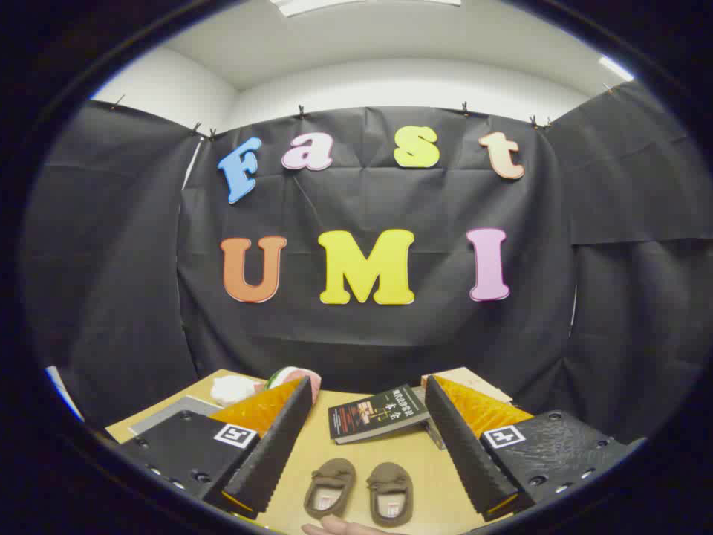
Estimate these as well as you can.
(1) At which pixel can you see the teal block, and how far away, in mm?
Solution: I can't answer that: there isn't a teal block in the photo.
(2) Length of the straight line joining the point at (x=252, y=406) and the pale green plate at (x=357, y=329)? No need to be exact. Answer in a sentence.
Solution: There isn't a pale green plate in this view.
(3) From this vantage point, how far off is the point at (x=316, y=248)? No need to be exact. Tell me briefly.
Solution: Roughly 928 millimetres.
